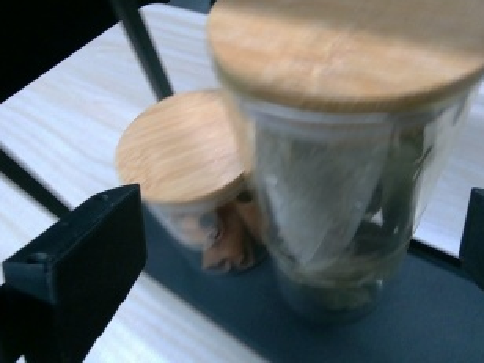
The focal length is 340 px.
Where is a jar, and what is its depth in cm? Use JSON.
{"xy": [176, 154], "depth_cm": 14.5}
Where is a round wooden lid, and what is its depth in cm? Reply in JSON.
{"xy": [357, 49], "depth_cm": 6.6}
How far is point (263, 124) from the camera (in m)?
0.076
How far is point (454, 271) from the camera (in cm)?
18.7
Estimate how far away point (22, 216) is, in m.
0.271
